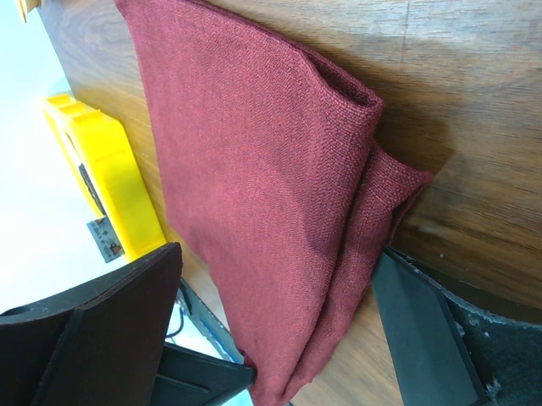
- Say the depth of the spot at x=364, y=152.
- 113 millimetres
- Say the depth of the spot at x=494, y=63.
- 85 millimetres
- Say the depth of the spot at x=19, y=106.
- 635 millimetres
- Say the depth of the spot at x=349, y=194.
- 126 millimetres
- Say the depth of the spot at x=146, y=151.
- 397 millimetres
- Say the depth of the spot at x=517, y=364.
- 59 millimetres
